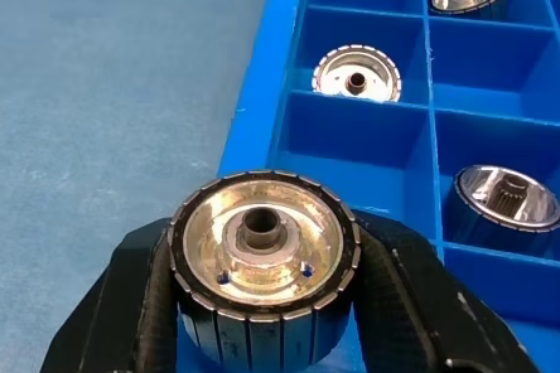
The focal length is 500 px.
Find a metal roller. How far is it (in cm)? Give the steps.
Position in the image: (265, 241)
Edge pixels: (263, 172), (263, 371)
Size in the image = 371 − 172 = 199 px
Actual size ≈ 3.9 cm
Depth = focal length × actual size ÷ size in the image = 500 × 3.9 ÷ 199 = 9.8 cm
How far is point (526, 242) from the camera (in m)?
0.153
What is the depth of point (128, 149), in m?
0.222
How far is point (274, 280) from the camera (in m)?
0.089
